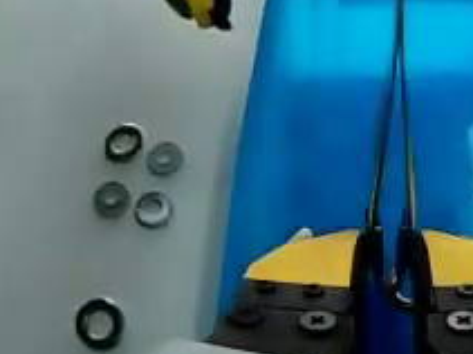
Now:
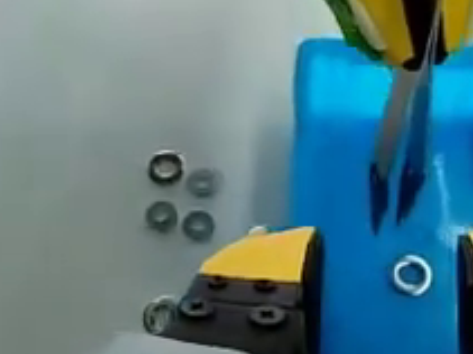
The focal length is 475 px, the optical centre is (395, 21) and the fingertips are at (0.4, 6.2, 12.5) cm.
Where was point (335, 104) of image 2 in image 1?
[324, 60]
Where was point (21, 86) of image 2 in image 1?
out of view
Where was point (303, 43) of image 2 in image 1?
out of view
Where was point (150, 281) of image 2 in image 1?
[96, 272]
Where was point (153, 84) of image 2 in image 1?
[122, 55]
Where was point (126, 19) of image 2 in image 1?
out of view
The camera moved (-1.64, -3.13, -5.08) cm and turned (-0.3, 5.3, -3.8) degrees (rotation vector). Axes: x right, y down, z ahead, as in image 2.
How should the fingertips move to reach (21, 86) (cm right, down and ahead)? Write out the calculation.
Same point in image 1: out of view, so can't triangulate
Estimated depth: about 22.5 cm
Right of the camera: about -23.2 cm
Down from the camera: about 4.0 cm
Offset = (right, down, depth) - fingertips = (-23.2, 4.0, 22.5) - (0.4, 6.2, 12.5) = (-23.6, -2.2, 10.0) cm
Would the fingertips close on that exact spot? no
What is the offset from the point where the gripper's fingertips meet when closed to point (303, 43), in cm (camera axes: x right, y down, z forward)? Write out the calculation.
Same point in image 1: out of view, so can't triangulate
Estimated depth: about 22.5 cm
Right of the camera = (x - centre x) * depth / focal length = (303 - 395) * 22.5 / 475 = -4.4 cm
Down from the camera = (y - centre y) * depth / focal length = (43 - 21) * 22.5 / 475 = 1.0 cm
Offset = (right, down, depth) - fingertips = (-4.4, 1.0, 22.5) - (0.4, 6.2, 12.5) = (-4.8, -5.2, 10.0) cm
Would the fingertips close on that exact spot? no
